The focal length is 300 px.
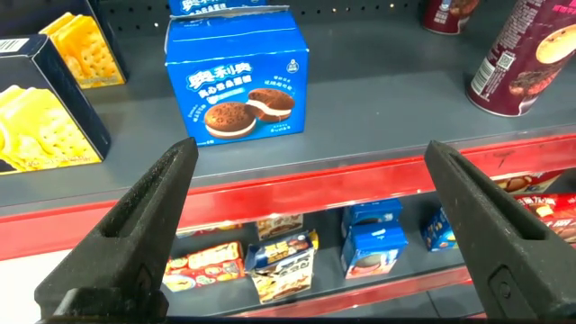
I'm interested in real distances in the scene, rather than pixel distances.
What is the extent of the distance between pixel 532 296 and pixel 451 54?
41.8cm

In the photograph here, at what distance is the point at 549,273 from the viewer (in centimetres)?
6.7

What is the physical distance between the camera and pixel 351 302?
61.8cm

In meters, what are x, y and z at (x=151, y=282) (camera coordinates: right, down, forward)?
(-0.038, 0.033, 0.082)

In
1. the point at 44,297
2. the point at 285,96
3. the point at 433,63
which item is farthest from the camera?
the point at 433,63

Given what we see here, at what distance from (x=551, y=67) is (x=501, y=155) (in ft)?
0.291

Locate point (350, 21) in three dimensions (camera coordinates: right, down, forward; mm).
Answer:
(99, -230, 467)

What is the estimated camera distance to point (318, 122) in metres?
0.305

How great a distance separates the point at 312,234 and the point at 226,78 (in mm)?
338

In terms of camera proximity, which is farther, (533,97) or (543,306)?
(533,97)

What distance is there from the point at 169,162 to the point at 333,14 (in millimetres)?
441

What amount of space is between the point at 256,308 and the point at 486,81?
51.9 centimetres

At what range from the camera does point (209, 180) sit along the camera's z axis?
0.258 m

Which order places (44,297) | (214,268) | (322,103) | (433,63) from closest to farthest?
(44,297) → (322,103) → (433,63) → (214,268)

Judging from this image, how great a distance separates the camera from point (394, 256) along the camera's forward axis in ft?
1.818

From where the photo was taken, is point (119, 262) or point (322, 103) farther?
point (322, 103)

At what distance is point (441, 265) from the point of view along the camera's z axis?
62.6 cm

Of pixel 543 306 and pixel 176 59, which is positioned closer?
pixel 543 306

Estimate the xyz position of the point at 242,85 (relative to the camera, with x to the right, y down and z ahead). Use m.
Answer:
(-0.037, -0.066, 0.242)

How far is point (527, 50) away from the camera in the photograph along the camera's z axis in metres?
0.267

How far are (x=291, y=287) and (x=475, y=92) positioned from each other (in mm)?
433

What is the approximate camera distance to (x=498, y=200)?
0.090 meters

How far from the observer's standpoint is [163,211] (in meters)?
0.091
